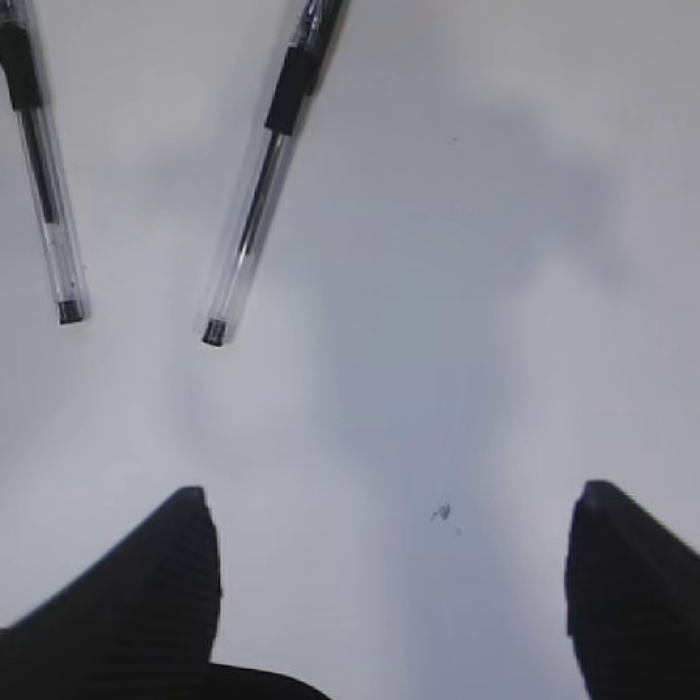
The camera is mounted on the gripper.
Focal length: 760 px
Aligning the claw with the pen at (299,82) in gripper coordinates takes 2.7 centimetres to the left and 4.5 centimetres up.
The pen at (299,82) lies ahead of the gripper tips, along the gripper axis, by 19.0 centimetres.
